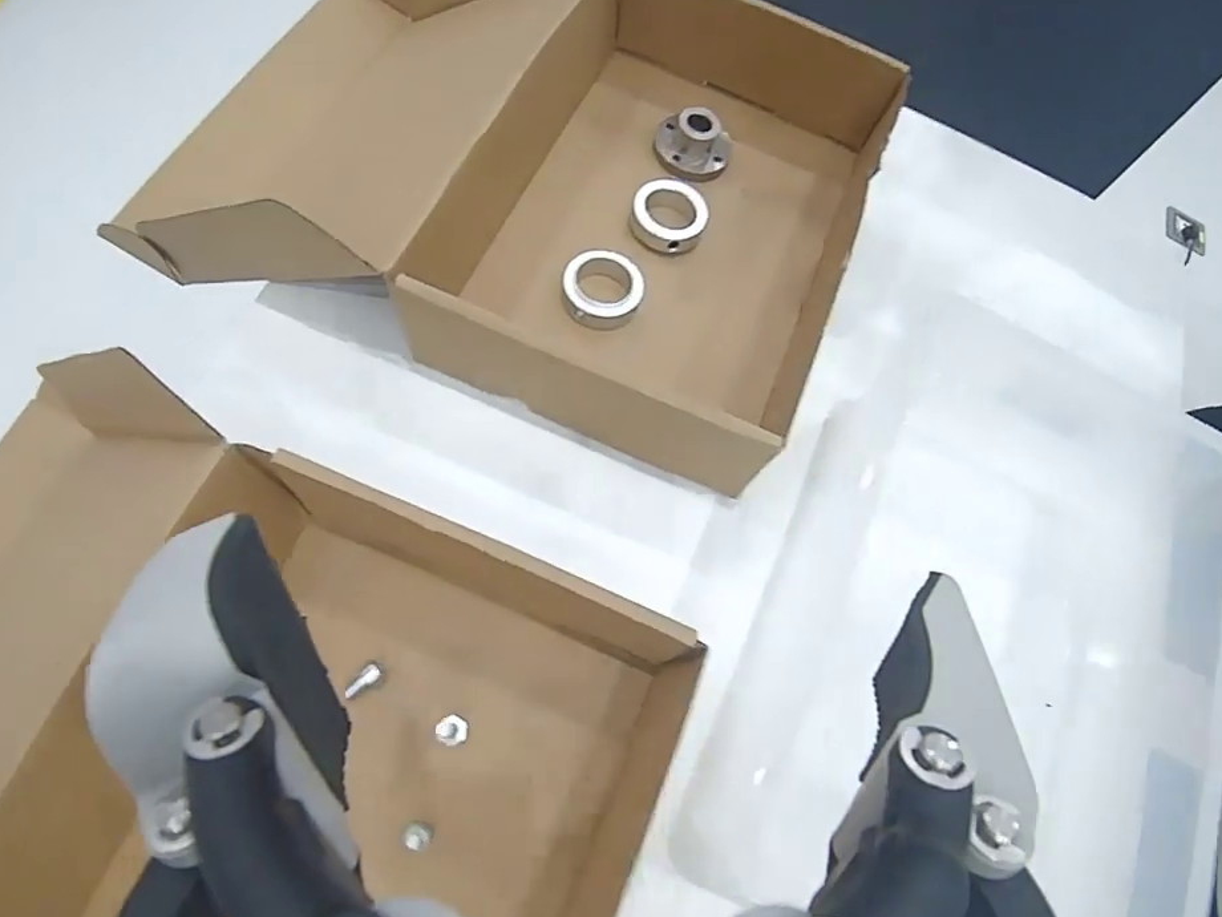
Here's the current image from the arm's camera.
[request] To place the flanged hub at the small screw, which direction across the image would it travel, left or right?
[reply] left
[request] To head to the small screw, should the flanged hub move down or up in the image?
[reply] down
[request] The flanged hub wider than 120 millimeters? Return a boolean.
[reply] false
